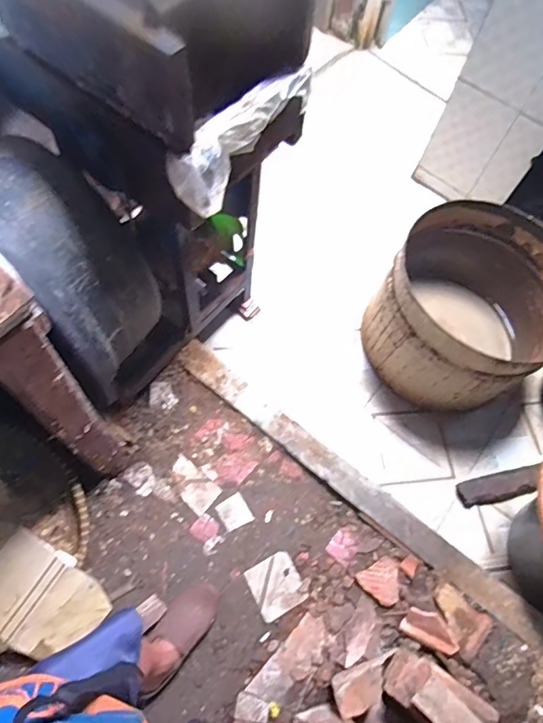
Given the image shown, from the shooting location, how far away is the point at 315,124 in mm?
2298

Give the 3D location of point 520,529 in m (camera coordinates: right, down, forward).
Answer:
(0.755, 0.510, 1.438)

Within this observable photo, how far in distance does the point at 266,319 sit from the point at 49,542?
1.009 metres

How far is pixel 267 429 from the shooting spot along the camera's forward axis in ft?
4.645

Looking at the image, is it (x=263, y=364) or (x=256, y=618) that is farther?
(x=263, y=364)

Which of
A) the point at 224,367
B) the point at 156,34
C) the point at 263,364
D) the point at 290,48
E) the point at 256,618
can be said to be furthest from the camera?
the point at 263,364

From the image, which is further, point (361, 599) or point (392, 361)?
point (392, 361)

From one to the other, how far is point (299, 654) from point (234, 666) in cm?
16.6

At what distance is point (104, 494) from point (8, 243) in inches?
29.28

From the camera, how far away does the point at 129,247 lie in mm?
1043

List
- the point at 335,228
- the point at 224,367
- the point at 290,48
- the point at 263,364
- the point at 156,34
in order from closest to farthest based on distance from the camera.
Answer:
1. the point at 156,34
2. the point at 290,48
3. the point at 224,367
4. the point at 263,364
5. the point at 335,228

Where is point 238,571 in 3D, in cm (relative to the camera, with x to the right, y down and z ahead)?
(-9.0, 57.2, 129.1)

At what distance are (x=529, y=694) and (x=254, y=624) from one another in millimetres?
699

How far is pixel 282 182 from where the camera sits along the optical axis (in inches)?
82.66

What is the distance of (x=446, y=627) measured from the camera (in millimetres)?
1204

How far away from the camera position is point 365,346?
68.21 inches

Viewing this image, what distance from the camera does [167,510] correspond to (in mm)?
1344

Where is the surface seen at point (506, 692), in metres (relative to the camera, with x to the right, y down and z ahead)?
(0.582, 0.821, 1.173)

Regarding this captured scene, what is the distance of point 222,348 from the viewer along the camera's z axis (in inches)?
68.66

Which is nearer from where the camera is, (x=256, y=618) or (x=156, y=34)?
(x=156, y=34)

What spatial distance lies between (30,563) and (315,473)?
0.781 m

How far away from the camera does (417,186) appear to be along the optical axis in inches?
85.80

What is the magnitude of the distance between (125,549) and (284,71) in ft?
4.002
